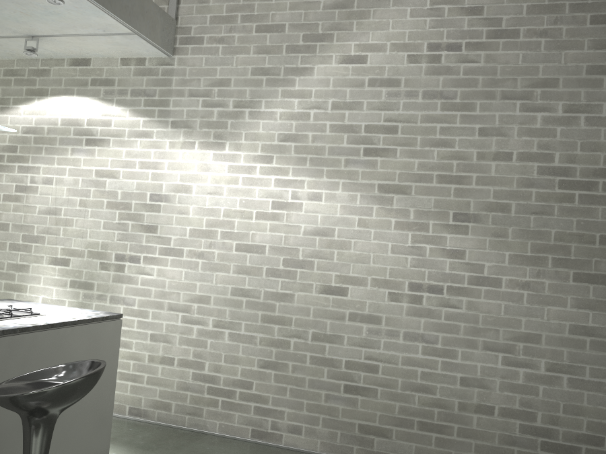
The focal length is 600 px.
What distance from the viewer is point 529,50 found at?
4174 millimetres

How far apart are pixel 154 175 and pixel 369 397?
2.45 metres

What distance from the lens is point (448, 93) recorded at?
4308mm

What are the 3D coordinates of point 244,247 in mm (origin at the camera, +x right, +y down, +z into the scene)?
(-461, 163, 4662)

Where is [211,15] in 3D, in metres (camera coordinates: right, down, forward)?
(-0.75, -1.74, 4.87)

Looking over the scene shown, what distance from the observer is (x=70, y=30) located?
4524 mm

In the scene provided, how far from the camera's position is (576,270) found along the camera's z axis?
13.1 feet

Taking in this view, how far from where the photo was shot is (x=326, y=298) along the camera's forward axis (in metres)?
4.46

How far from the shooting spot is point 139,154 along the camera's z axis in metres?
4.97

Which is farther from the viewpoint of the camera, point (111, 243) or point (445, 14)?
point (111, 243)

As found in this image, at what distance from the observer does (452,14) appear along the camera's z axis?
14.2 ft

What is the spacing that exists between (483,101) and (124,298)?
321 centimetres

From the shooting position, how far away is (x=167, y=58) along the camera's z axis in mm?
4955

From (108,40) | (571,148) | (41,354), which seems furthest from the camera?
(108,40)

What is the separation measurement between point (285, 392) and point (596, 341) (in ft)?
7.17

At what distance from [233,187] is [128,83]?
1.34 meters

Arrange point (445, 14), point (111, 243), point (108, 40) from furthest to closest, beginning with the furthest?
1. point (111, 243)
2. point (108, 40)
3. point (445, 14)

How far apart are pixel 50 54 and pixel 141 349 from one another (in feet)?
8.79

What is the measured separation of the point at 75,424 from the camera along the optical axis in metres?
3.40

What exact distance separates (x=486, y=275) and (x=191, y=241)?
2.27m

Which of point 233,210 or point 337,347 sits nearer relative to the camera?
point 337,347

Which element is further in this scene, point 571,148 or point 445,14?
point 445,14

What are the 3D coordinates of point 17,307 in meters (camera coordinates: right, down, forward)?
(-1.75, 0.49, 3.63)
